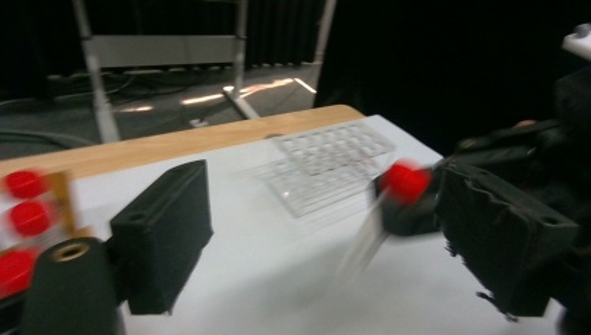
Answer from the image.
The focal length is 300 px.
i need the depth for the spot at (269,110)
about 75.3 inches
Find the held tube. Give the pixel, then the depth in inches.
(406,183), 6.1 inches
